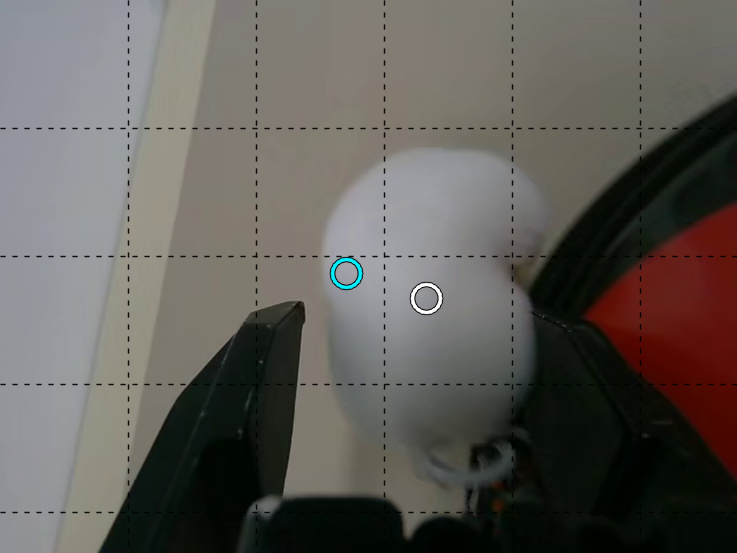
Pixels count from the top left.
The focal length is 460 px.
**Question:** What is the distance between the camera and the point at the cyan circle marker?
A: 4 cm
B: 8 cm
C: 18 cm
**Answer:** B

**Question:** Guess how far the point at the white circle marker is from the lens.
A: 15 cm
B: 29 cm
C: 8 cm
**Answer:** C

